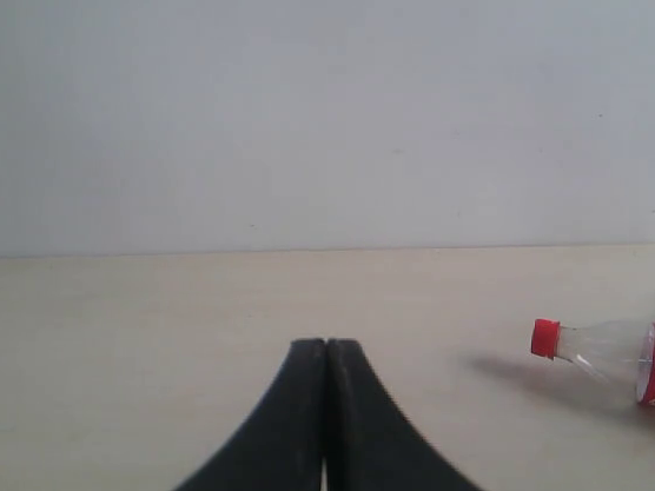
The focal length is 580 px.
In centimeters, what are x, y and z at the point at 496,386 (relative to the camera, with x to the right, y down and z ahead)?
(13.7, 11.5, 47.8)

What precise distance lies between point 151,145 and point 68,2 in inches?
6.25

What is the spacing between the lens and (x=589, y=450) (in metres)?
0.415

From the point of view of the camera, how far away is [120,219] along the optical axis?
0.677 meters

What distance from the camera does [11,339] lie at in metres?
0.534

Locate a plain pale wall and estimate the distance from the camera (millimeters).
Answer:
(305, 88), 628 millimeters

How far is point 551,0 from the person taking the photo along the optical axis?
61.1 cm

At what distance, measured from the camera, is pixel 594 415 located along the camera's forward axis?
0.448 metres

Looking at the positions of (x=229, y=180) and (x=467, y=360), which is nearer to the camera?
(x=467, y=360)

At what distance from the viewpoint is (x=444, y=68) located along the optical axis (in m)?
0.633

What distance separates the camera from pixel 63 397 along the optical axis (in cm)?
46.0

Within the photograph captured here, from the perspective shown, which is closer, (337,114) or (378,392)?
(378,392)

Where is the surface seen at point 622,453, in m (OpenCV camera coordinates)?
(0.205, 0.145, 0.413)

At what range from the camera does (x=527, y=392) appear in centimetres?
47.1

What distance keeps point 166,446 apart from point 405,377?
0.640 feet

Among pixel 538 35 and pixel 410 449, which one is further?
pixel 538 35

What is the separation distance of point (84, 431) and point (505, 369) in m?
0.337

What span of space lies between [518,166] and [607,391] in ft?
0.997
